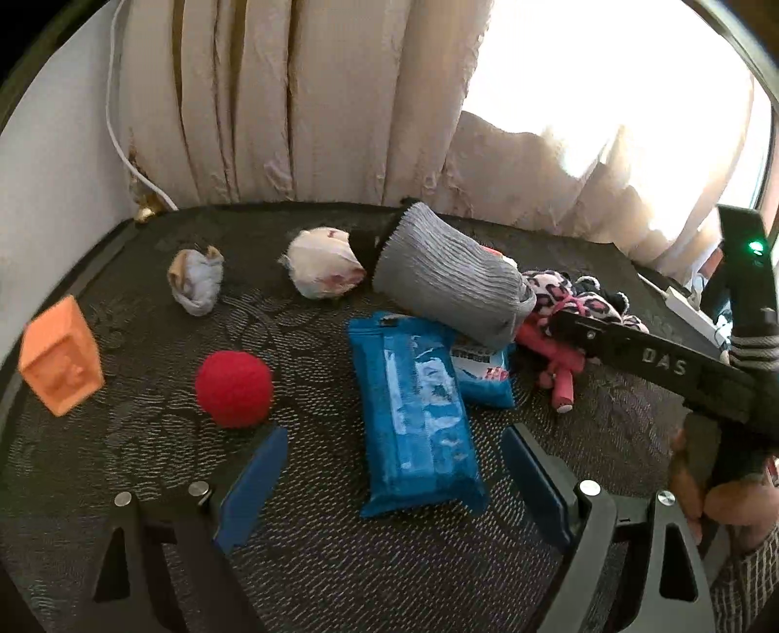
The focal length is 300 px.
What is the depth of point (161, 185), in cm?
28.4
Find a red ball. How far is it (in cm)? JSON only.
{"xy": [233, 389], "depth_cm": 12.0}
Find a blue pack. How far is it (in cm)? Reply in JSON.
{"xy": [418, 414], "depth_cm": 12.9}
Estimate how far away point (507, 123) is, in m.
0.30
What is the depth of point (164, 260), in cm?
22.7
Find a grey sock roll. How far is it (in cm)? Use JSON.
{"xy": [448, 288], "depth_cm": 13.9}
